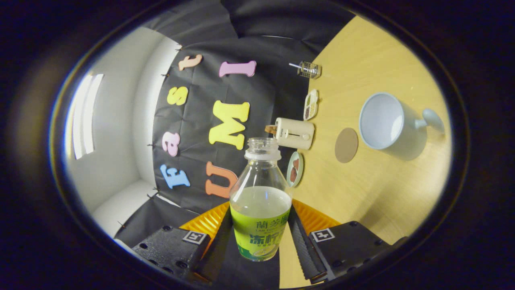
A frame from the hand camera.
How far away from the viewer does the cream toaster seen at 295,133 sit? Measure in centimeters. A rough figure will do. Roughly 50 cm from the viewpoint.
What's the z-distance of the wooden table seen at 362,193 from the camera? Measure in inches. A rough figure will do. Approximately 8 in.
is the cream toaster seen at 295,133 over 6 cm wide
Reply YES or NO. YES
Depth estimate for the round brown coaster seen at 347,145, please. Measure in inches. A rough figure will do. It's 12 in away.
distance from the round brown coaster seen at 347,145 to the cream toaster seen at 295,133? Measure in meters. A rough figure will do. Best guess: 0.23 m.
